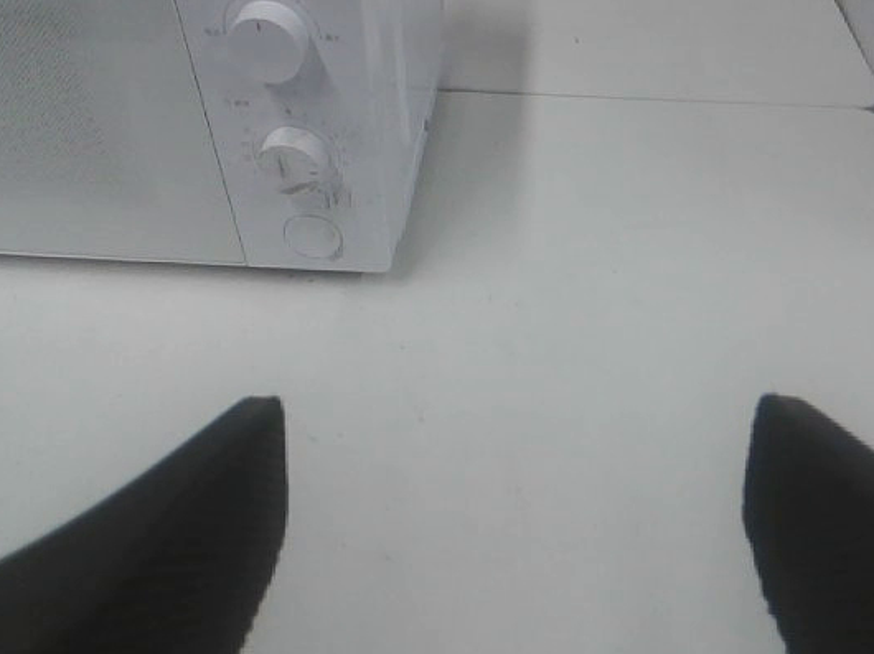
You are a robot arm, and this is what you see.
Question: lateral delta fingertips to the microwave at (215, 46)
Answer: Left 148 mm.

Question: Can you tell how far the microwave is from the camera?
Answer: 425 mm.

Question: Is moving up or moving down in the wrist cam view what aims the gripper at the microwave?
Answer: Up.

